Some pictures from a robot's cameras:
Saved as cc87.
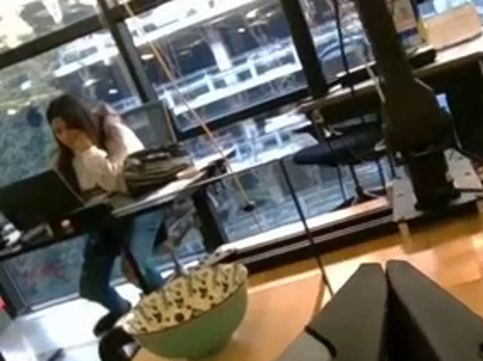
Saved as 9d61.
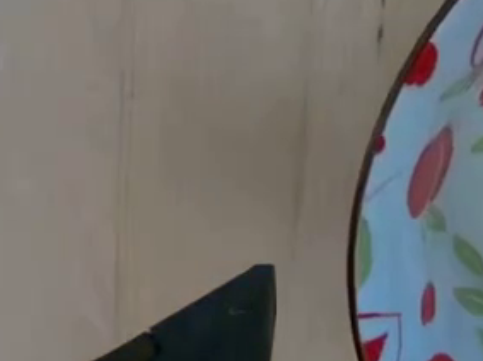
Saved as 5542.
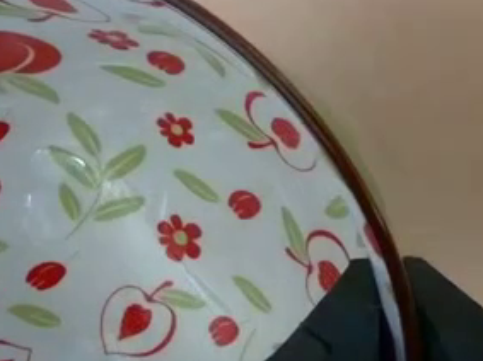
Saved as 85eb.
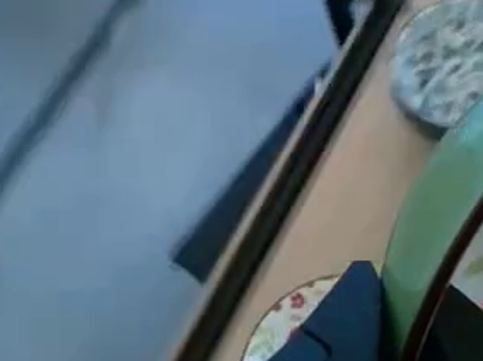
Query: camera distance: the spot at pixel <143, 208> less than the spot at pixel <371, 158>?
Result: no
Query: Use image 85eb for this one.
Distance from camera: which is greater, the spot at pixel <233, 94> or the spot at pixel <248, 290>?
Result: spot at pixel <233, 94>
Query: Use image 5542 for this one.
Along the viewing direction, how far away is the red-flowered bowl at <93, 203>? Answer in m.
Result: 0.15
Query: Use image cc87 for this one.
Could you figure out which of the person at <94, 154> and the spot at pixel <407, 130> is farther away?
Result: person at <94, 154>
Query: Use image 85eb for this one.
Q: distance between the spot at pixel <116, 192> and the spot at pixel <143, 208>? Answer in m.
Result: 0.11
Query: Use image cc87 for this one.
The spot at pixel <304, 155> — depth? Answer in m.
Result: 3.07
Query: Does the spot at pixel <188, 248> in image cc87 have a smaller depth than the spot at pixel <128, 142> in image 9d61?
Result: no
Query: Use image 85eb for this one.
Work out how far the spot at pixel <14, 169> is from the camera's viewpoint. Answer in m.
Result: 1.79
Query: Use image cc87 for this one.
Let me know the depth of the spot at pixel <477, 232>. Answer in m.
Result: 0.62
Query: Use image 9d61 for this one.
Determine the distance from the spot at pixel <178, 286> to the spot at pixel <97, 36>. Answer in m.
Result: 0.07
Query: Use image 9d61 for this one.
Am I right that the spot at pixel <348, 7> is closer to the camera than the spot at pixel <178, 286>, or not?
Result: yes
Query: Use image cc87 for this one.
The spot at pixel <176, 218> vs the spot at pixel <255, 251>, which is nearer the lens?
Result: spot at pixel <255, 251>
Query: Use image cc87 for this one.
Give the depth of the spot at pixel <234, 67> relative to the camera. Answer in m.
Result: 3.27
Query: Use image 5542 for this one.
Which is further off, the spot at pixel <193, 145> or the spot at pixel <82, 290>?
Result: spot at pixel <82, 290>
